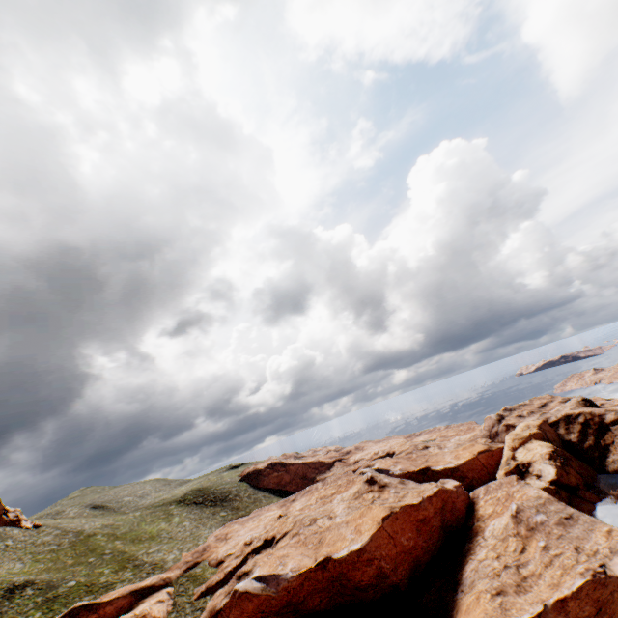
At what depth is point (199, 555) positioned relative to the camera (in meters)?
52.3

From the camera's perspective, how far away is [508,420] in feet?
248

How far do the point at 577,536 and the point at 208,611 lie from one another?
141 ft

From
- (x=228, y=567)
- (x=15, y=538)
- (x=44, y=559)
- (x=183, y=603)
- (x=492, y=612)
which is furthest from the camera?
(x=15, y=538)

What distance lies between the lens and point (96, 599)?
44375mm

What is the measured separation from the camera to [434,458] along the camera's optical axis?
69.9 meters

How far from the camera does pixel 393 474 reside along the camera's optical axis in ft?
214

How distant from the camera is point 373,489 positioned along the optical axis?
189 ft

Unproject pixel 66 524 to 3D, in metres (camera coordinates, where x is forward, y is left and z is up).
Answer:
(67.38, 52.95, -47.06)

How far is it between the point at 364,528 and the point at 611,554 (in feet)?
82.5

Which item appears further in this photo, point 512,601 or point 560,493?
point 560,493

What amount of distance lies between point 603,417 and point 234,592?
67940 millimetres

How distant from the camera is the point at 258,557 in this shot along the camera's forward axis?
41.6 meters

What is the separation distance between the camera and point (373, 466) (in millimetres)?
70375

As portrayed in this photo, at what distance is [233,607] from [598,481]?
203 ft

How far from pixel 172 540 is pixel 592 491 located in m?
75.1

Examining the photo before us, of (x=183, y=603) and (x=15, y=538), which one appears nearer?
(x=183, y=603)

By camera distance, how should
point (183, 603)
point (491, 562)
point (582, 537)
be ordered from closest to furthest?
1. point (582, 537)
2. point (491, 562)
3. point (183, 603)

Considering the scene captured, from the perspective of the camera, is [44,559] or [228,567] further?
[44,559]

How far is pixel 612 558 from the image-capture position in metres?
27.6

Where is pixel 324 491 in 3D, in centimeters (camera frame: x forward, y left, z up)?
(6556, -338, -3883)

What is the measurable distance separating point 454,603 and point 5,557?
2891 inches

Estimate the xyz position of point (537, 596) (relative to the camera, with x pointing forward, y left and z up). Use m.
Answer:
(28.36, -20.96, -26.37)
